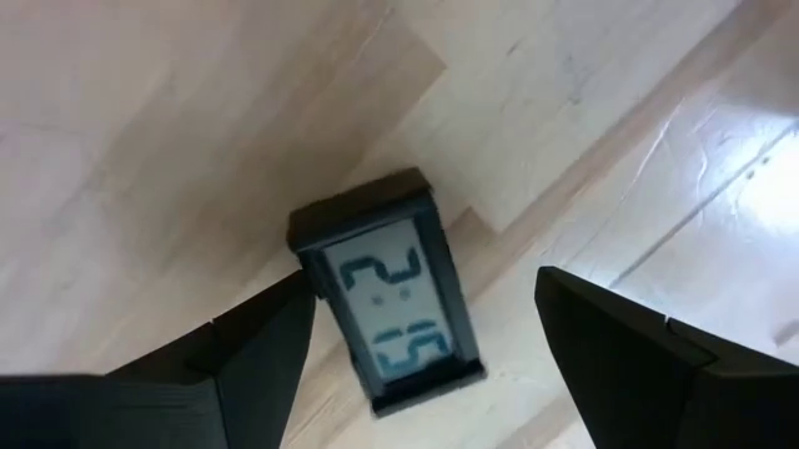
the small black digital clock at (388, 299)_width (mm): 32
